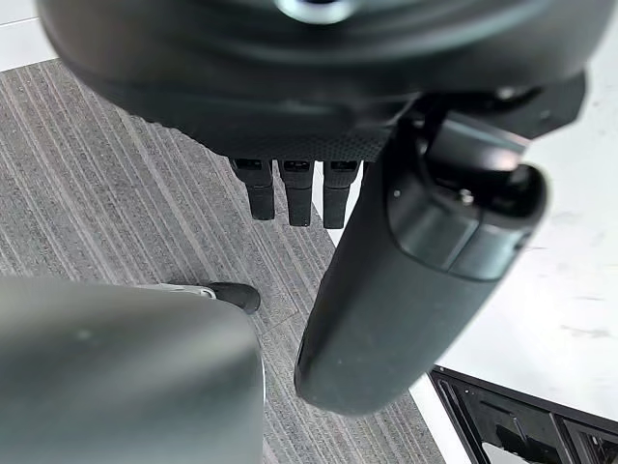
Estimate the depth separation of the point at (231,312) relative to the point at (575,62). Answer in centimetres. 4.7
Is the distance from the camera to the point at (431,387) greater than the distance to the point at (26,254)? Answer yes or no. yes
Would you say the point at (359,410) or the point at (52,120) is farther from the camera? point at (52,120)
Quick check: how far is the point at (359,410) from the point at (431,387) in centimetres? 65.4
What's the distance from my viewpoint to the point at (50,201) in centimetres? 51.2
